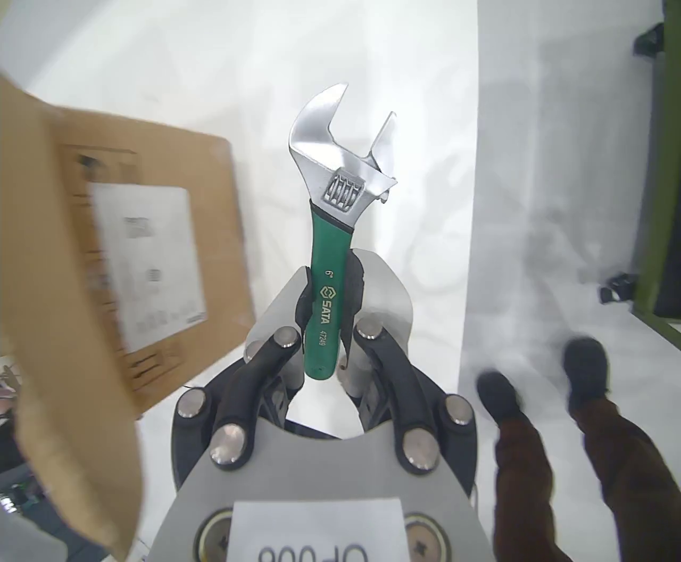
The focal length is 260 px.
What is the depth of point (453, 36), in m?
0.167
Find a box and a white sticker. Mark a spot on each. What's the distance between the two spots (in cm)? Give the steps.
Box: pixel (102, 153), depth: about 16.9 cm
White sticker: pixel (145, 223), depth: about 20.0 cm
Gap in the image plane: about 4.5 cm
Depth gap = 20.0 - 16.9 = 3.1 cm
Total distance = sqrt(gap in the image plane^2 + depth gap^2) = sqrt(4.5^2 + 3.1^2) = 5.5 cm
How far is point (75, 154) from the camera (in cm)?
15.5
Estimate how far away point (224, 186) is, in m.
0.266
